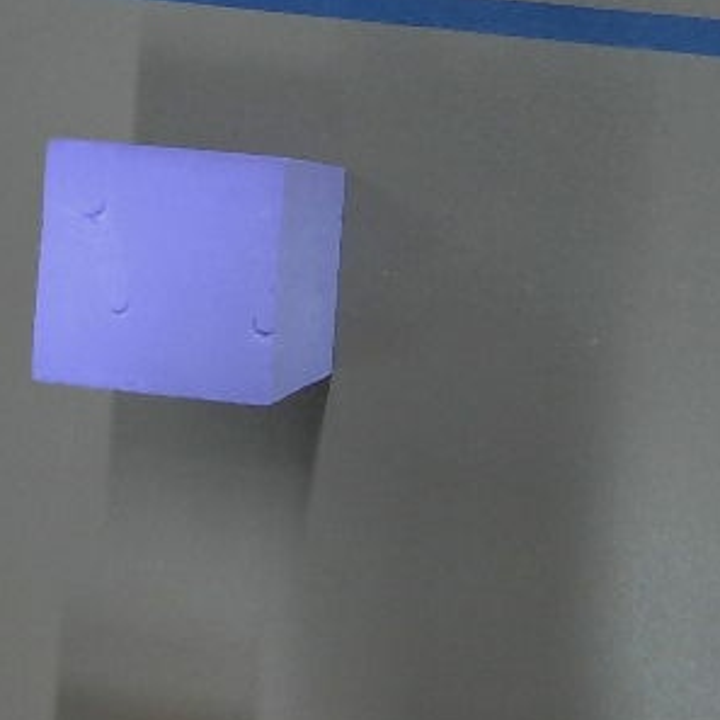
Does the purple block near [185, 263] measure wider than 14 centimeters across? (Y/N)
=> N
